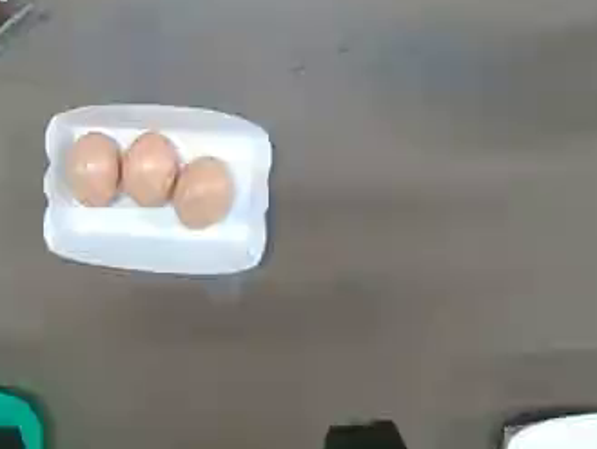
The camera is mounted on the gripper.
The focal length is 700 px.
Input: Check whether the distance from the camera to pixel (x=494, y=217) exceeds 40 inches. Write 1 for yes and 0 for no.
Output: 0
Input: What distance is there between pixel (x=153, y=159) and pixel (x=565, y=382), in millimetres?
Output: ~398 millimetres
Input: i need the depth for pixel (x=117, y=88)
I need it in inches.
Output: ~21.2 inches
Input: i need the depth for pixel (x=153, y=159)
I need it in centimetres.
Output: ~51.7 centimetres
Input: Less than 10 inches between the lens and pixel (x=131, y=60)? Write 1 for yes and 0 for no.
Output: 0
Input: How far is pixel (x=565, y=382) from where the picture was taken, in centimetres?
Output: ~62.8 centimetres
